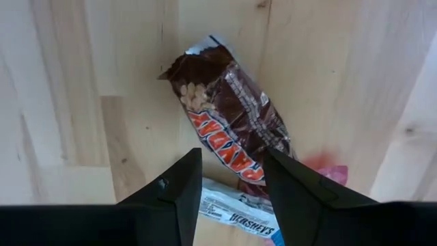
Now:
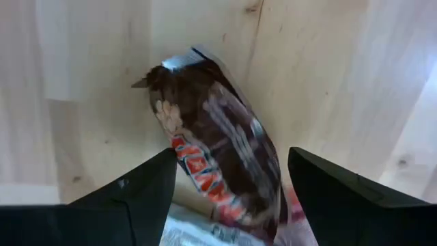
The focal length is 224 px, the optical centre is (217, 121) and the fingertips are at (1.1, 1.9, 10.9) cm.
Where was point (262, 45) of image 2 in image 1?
[273, 35]
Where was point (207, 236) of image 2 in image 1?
[235, 202]
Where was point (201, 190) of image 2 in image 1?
[225, 163]
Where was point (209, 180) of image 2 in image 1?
[231, 152]
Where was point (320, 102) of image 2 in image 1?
[328, 80]
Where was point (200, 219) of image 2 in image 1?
[228, 190]
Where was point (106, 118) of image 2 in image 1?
[145, 107]
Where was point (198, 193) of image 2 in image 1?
[223, 166]
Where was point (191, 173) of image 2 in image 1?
[214, 150]
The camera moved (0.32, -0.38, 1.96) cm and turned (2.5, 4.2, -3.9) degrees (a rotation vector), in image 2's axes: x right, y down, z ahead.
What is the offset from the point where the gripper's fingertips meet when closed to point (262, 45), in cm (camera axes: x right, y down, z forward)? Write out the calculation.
In image 1: (273, 35)
Lens distortion: small
Without the rotation = (273, 35) rotated by (-2.5, -4.2, 3.9) degrees = (260, 51)
Disparity in y = 51 - 45 = 6 px, too small to triangulate
Depth by eye: about 9.8 cm
Right of the camera = (x - centre x) * depth / focal length = (262 - 217) * 9.8 / 224 = 2.0 cm
Down from the camera = (y - centre y) * depth / focal length = (45 - 121) * 9.8 / 224 = -3.3 cm
From the fingertips = (right, down, depth) - fingertips = (2.0, -3.3, 9.8) - (1.1, 1.9, 10.9) = (0.9, -5.2, -1.1) cm
Would closing now pinch that exact spot? no
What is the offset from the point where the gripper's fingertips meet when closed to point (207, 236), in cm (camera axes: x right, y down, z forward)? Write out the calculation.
In image 1: (235, 202)
Lens distortion: small
Without the rotation = (235, 202) rotated by (-2.5, -4.2, 3.9) degrees = (213, 214)
Disparity in y = 214 - 236 = -22 px
Pixels from centre = 214 - 121 = 93 px
Depth = (focal length * move down - pixels from centre * move ahead) / disparity = (224 * (-0.38) - 93 * 1.96) / (-22) = (-85.12 - 182.28) / (-22) = -267.4 / (-22) = 12.2 cm
Right of the camera = (x - centre x) * depth / focal length = (207 - 217) * 12.2 / 224 = -0.5 cm
Down from the camera = (y - centre y) * depth / focal length = (236 - 121) * 12.2 / 224 = 6.3 cm
From the fingertips = (right, down, depth) - fingertips = (-0.5, 6.3, 12.2) - (1.1, 1.9, 10.9) = (-1.6, 4.4, 1.3) cm
Would closing now pinch that exact spot? no
